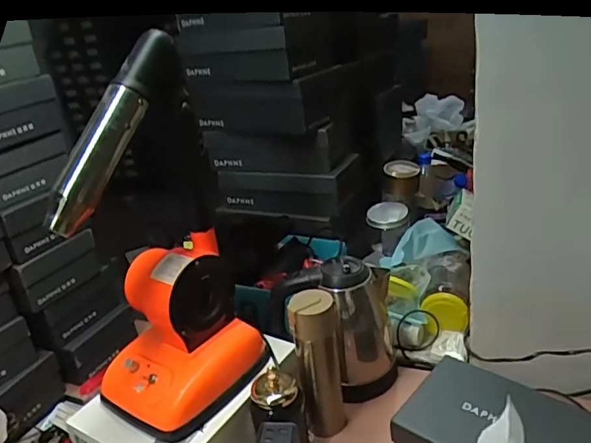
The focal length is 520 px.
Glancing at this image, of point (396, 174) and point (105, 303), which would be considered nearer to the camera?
point (105, 303)

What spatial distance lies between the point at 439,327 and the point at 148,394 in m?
0.531

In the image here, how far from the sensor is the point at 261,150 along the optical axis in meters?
1.080

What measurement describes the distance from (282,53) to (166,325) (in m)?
0.504

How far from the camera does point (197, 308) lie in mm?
747

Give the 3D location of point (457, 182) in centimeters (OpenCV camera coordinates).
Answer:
(39.4, -9.4, 125.6)

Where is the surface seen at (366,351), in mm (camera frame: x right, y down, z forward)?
(126, 229, 910)

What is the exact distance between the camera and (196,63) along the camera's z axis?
3.378ft

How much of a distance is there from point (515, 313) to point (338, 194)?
43.7 cm

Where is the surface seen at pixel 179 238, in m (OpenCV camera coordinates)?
(-0.238, 0.034, 1.057)

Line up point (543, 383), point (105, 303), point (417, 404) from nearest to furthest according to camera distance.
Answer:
point (417, 404) → point (543, 383) → point (105, 303)

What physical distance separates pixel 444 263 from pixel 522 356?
0.320m

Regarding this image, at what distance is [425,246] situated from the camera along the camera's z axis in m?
1.111

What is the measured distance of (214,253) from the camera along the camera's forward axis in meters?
0.758

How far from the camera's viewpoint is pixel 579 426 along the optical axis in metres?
0.635

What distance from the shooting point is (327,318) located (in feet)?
2.408

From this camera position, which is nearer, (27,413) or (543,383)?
(543,383)

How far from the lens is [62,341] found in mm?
962

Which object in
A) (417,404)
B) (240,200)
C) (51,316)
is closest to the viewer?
(417,404)

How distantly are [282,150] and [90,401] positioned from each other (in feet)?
1.878

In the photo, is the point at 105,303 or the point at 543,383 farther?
the point at 105,303

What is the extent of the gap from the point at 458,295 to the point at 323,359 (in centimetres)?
33.8

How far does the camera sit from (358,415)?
848 millimetres
